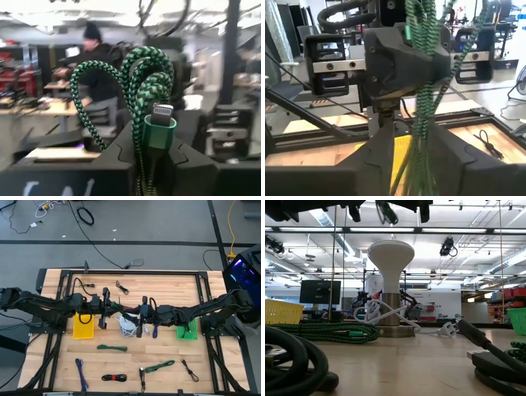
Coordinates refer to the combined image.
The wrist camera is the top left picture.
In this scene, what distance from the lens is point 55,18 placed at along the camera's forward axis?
4311 millimetres

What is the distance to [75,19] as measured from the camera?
14.390 feet

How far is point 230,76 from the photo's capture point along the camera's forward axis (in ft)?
1.924

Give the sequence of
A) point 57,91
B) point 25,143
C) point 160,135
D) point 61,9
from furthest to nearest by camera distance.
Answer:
1. point 61,9
2. point 57,91
3. point 25,143
4. point 160,135

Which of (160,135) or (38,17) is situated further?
(38,17)

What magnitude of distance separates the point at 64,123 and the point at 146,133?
217.9cm

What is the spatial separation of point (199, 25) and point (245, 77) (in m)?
1.813

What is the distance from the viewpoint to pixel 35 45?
13.995ft

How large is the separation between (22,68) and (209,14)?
4.655 metres

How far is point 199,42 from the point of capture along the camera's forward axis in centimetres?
462.7

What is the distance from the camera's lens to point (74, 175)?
0.035m

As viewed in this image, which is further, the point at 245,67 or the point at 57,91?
the point at 245,67

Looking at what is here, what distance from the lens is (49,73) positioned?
163.41 inches

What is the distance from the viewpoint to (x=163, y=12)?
13.812 ft

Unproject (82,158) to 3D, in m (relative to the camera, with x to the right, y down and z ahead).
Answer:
(-0.187, 0.237, 0.682)

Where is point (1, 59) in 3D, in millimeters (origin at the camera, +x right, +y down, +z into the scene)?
(-3003, -904, 4006)

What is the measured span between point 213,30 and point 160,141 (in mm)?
5335

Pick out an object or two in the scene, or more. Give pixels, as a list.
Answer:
- green-and-black braided cable (139,76)
